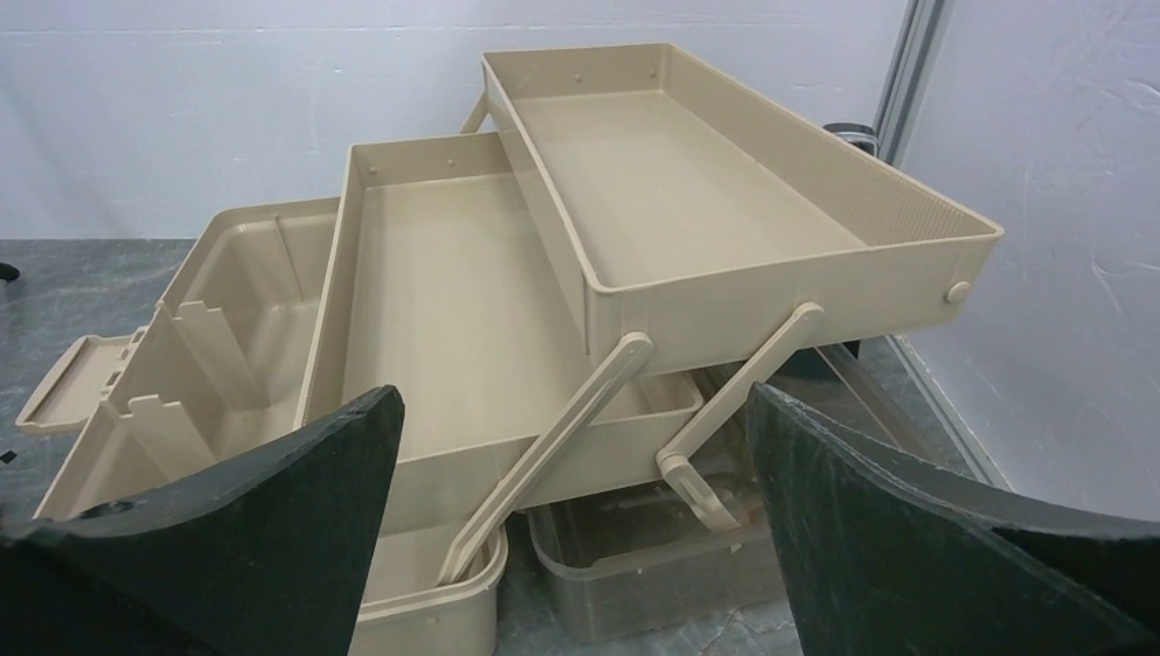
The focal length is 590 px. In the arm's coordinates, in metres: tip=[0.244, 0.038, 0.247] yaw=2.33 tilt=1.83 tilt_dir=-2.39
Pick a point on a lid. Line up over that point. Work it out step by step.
Lid: at (78, 381)
Going straight down, the gripper lands at: (579, 619)
Error right in the image ~ -0.319 m
Error up in the image ~ 0.172 m
Image right, in the arm's axes = (cos(yaw), sin(yaw)) = (cos(2.33), sin(2.33)) = (-0.688, 0.725)
Image up, in the arm's axes = (-sin(yaw), cos(yaw)) = (-0.725, -0.688)
Move = error right * image right + error up * image up = -0.319 * (-0.688, 0.725) + 0.172 * (-0.725, -0.688) = (0.095, -0.350) m
Target = tip + move = (0.244, 0.038) + (0.095, -0.350) = (0.339, -0.312) m
Distance to move = sqrt(0.095**2 + (-0.350)**2) = 0.363 m
Lined up already (within 0.02 m)? 0.363 >= 0.02, so no
